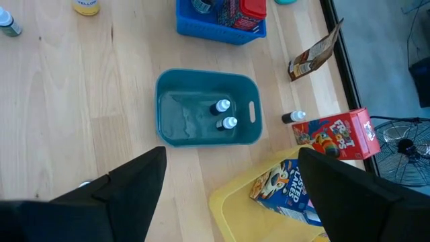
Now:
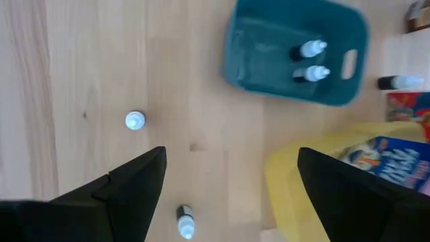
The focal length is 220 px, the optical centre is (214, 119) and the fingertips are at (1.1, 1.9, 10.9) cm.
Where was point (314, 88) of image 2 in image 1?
[234, 133]
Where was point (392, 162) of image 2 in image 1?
[296, 177]
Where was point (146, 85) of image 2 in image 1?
[94, 157]
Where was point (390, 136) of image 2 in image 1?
[291, 158]
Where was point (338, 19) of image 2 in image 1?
[235, 82]
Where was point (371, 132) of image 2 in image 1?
[282, 157]
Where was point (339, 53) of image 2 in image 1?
[245, 104]
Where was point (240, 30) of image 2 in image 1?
[167, 100]
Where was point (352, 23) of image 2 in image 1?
[245, 83]
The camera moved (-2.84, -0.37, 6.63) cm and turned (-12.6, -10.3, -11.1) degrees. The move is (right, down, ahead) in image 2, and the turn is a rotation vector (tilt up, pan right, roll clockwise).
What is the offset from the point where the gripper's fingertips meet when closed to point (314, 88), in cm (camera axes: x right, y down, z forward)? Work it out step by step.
Same point in image 1: (234, 133)
Lens distortion: small
Corrected for the turn = (234, 133) rotated by (12.6, 10.3, 11.1) degrees = (277, 92)
Shift in x = 277 - 314 = -37 px
Pixels from centre = 277 - 214 = 63 px
Depth = (focal length * move right - pixels from centre * move ahead) / shift = (220 * (-2.84) - 63 * 6.63) / (-37) = (-624.8 - 417.69) / (-37) = -1042.49 / (-37) = 28.2 cm
Right of the camera = (x - centre x) * depth / focal length = (314 - 214) * 28.2 / 220 = 12.8 cm
Down from the camera = (y - centre y) * depth / focal length = (88 - 119) * 28.2 / 220 = -4.0 cm
From the fingertips = (right, down, depth) - fingertips = (12.8, -4.0, 28.2) - (1.1, 1.9, 10.9) = (11.7, -5.9, 17.3) cm
Between the fingers? no
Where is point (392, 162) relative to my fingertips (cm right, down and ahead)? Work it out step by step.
Same point in image 1: (296, 177)
Lens distortion: small
Corrected for the turn = (296, 177) rotated by (12.6, 10.3, 11.1) degrees = (331, 149)
Shift in x = 331 - 392 = -61 px
Pixels from centre = 331 - 214 = 117 px
Depth = (focal length * move right - pixels from centre * move ahead) / shift = (220 * (-2.84) - 117 * 6.63) / (-61) = (-624.8 - 775.71) / (-61) = -1400.51 / (-61) = 23.0 cm
Right of the camera ~ 18.9 cm
Down from the camera ~ 4.5 cm
From the fingertips = (right, down, depth) - fingertips = (18.9, 4.5, 23.0) - (1.1, 1.9, 10.9) = (17.8, 2.6, 12.1) cm
Between the fingers? no
